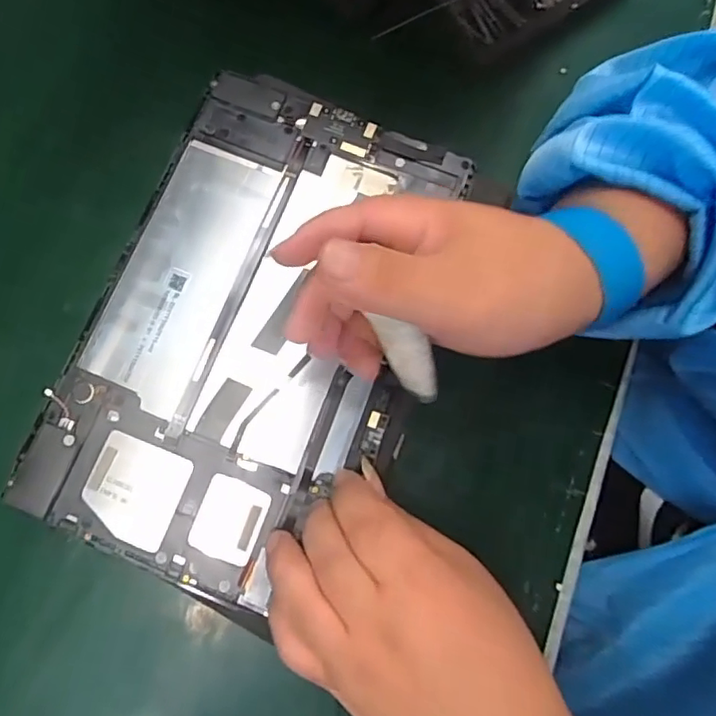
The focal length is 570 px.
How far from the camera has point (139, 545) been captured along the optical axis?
0.818 ft

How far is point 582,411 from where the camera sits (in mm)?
343

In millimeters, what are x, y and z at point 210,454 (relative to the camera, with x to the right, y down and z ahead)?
(-69, 44, 260)

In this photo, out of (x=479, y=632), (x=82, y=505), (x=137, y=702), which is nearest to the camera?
(x=479, y=632)

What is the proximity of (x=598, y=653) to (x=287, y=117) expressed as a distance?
12.87 inches

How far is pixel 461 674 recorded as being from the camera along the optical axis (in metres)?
0.212

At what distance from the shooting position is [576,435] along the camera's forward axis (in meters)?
0.340

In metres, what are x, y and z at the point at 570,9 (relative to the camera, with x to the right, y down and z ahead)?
(0.135, -0.224, 0.362)

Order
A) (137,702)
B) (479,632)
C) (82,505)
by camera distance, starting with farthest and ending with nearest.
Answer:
1. (137,702)
2. (82,505)
3. (479,632)

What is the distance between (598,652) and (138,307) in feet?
0.979

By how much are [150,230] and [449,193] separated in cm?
15.5

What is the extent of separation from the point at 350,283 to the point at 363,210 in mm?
35

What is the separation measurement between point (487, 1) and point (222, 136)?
21.0cm

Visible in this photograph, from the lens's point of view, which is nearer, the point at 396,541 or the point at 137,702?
the point at 396,541

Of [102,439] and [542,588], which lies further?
[542,588]

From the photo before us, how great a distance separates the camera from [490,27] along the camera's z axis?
359 mm

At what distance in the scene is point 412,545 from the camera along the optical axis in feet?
0.731

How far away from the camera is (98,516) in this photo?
249 millimetres

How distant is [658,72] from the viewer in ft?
0.756

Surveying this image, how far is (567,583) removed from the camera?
0.325 m

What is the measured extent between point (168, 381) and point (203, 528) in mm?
68

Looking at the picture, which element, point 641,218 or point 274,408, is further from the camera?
point 274,408

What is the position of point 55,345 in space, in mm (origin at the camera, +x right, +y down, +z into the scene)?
(-217, -9, 383)
